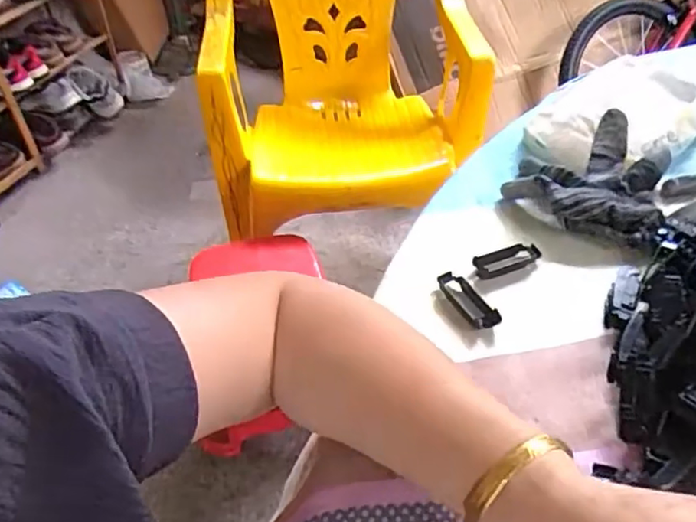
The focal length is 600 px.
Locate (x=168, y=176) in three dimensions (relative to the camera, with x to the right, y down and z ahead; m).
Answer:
(-0.618, -0.291, 2.097)

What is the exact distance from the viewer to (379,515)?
307 mm

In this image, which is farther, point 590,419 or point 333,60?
point 333,60

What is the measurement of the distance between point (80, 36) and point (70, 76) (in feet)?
1.147

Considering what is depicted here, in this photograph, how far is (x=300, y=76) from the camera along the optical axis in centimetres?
155.9

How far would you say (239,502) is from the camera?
1.123 meters

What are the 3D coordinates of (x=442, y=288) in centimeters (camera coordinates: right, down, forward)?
(6.6, 1.9, 41.8)

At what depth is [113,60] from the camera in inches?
100.36

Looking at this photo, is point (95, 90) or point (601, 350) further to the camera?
point (95, 90)

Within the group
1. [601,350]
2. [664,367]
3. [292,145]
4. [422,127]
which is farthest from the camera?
[292,145]

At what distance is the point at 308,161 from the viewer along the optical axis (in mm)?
1513

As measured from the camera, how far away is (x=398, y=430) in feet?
0.934

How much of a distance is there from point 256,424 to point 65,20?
1.922m

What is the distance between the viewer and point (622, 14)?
1.773 m

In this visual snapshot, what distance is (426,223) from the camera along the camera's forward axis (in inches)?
18.80

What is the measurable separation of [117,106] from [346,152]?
1.311 meters

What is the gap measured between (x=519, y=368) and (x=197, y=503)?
0.952 metres

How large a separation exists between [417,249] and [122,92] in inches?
93.11

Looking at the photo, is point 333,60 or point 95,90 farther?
point 95,90

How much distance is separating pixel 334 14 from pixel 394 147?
0.405 metres

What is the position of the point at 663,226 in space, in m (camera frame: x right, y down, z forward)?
(0.230, -0.025, 0.433)

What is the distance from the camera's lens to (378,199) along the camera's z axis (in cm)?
124.2

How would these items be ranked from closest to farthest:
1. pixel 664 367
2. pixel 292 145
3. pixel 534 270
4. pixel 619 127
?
pixel 664 367 → pixel 534 270 → pixel 619 127 → pixel 292 145
